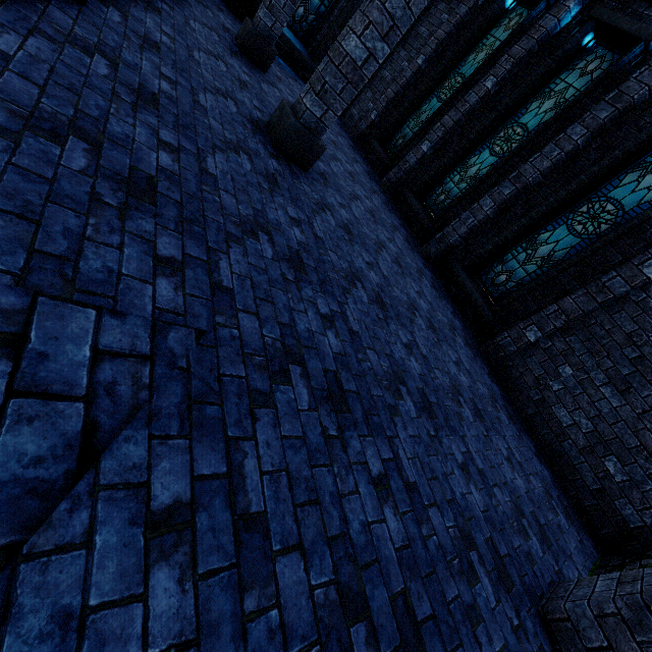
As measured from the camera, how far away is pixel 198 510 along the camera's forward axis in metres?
1.43

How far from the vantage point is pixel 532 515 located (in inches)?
154

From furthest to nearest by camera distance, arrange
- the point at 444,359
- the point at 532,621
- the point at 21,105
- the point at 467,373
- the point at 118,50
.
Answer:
1. the point at 467,373
2. the point at 444,359
3. the point at 118,50
4. the point at 532,621
5. the point at 21,105

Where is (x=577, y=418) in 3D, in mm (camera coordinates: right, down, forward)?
(4249, 1560, 5516)

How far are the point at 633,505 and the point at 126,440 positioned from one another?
22.2 feet

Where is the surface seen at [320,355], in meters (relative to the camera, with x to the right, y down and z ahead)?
(-0.05, 0.24, 2.74)

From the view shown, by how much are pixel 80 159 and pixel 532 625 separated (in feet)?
15.9

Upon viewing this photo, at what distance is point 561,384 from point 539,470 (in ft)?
5.32

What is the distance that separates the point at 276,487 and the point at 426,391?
251 cm

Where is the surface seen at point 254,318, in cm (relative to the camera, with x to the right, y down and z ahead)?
(-53, -6, 242)

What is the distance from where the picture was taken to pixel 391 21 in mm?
4090

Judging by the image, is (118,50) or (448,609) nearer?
(448,609)

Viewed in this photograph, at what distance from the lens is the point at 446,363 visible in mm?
4895

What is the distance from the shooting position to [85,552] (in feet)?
3.67

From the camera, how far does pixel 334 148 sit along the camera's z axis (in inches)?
326

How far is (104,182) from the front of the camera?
2.14 metres

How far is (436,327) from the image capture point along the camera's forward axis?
18.3 ft

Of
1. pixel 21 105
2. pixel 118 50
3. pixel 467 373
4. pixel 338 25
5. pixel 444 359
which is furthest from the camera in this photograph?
pixel 338 25

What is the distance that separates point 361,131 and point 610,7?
6486 mm

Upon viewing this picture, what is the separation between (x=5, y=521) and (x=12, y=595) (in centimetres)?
22

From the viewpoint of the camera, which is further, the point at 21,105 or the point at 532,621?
the point at 532,621

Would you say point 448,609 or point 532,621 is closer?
point 448,609

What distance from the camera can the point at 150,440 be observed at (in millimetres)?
1459
